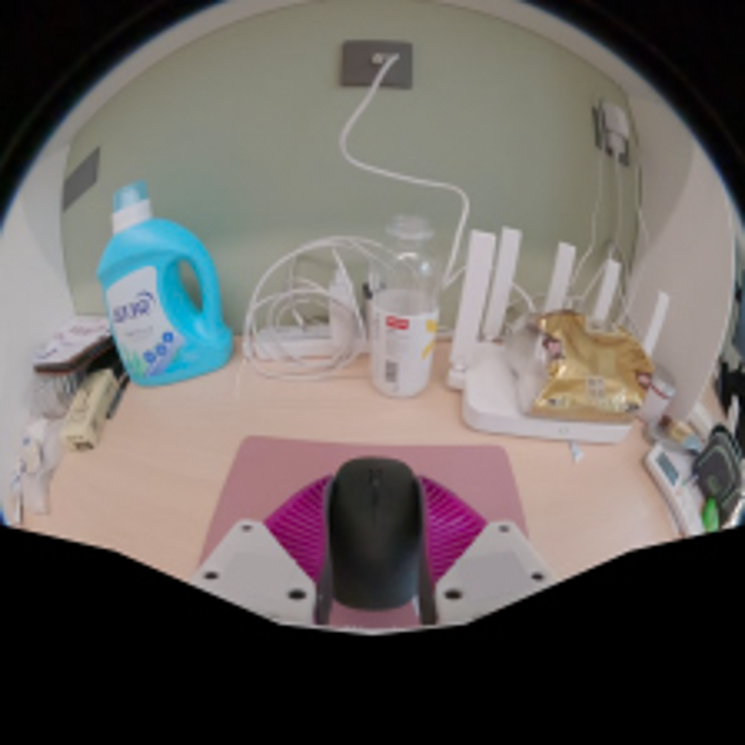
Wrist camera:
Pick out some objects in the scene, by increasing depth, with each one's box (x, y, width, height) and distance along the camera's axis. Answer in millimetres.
1. gold snack bag: [532, 309, 123, 113], 227 mm
2. pink mouse pad: [203, 436, 326, 193], 234 mm
3. clear plastic bottle: [369, 216, 73, 180], 255 mm
4. blue detergent bottle: [96, 183, 137, 203], 290 mm
5. white wifi router: [449, 229, 220, 213], 314 mm
6. white power strip: [256, 323, 83, 40], 365 mm

